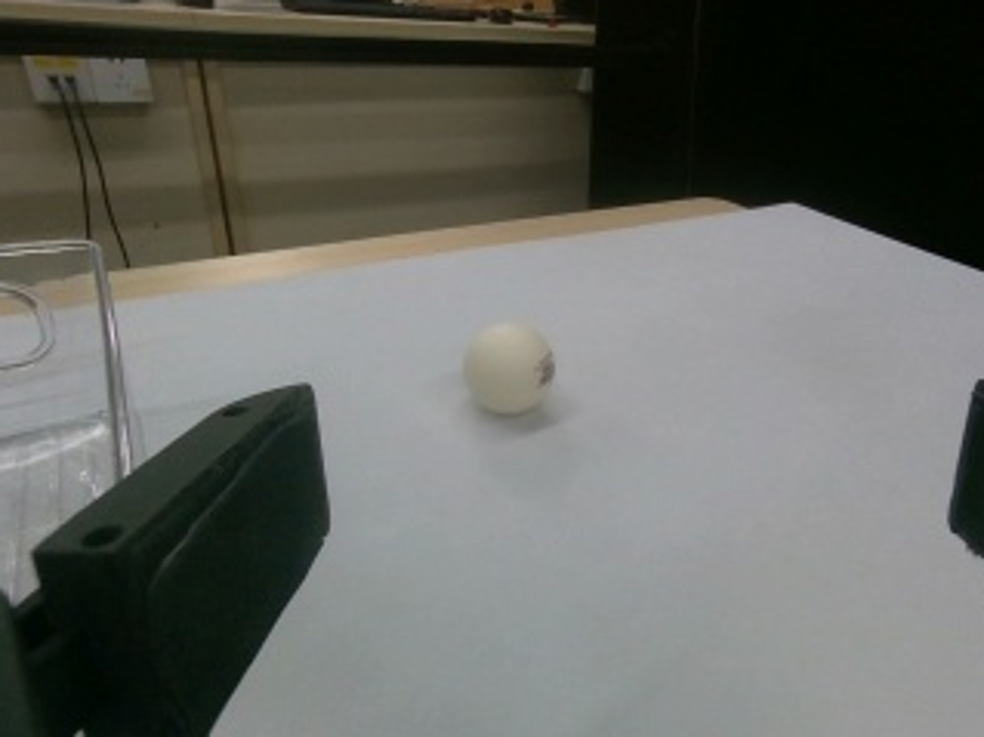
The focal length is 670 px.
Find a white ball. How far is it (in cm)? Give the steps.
Location: (510, 365)
Opposite edges: (464, 368), (553, 368)
Span in pixels = 553 - 464 = 89 px
Real span: about 3.8 cm
Depth = focal length * real span / span in pixels = 670 * 3.8 / 89 = 28.6 cm
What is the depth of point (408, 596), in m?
0.208
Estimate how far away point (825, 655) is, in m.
0.203
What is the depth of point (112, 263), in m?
1.315
